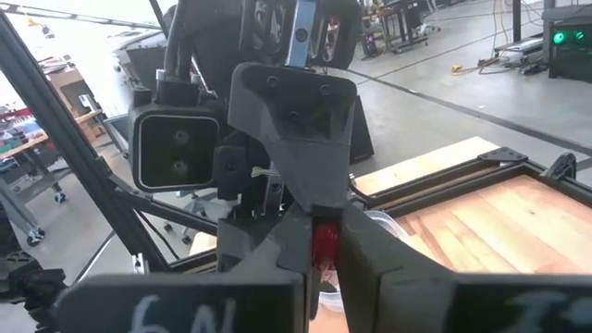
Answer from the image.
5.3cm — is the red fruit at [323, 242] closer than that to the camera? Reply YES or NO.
NO.
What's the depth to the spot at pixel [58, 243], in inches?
Estimated at 121.8in.
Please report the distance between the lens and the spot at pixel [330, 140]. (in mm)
About 121mm.
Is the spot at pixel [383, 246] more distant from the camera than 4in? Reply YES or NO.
NO.
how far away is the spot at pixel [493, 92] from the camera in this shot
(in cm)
Approximately 301.9cm.
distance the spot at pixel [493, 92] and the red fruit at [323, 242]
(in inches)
They're about 141.7in apart.
